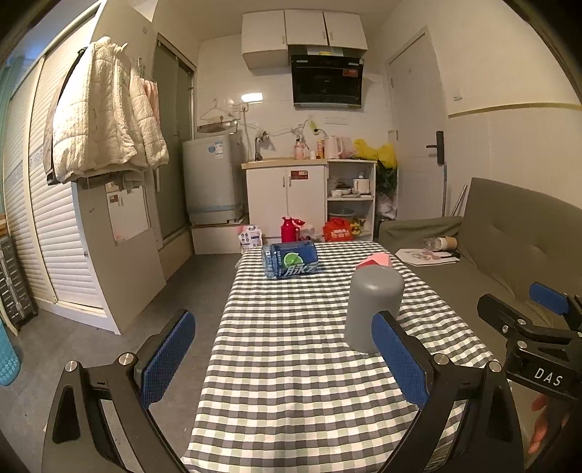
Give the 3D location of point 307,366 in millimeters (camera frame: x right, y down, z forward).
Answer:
(30, 144, 248)

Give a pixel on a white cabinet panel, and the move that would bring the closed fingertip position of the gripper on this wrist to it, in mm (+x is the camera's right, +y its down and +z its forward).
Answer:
(120, 255), offset (-902, 1, 879)

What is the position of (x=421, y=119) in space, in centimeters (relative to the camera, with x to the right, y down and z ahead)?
(117.0, -108.8, 138.9)

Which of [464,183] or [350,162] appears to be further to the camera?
[350,162]

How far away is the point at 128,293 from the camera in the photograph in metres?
1.048

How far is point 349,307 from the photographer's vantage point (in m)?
0.266

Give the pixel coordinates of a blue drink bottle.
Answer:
(291,259)

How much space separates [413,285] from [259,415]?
37.0cm

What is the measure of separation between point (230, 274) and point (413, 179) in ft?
5.867

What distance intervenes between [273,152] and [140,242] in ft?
5.198

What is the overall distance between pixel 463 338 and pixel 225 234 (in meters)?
1.913

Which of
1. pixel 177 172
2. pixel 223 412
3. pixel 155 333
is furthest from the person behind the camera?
pixel 177 172

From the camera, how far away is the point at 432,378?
0.054 m

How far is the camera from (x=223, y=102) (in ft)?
6.562

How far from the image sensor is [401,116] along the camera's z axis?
171.3 centimetres

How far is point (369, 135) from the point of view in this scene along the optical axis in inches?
81.25

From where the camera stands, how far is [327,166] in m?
1.863

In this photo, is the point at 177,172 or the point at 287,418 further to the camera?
the point at 177,172

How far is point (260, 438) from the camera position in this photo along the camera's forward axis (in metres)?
0.156
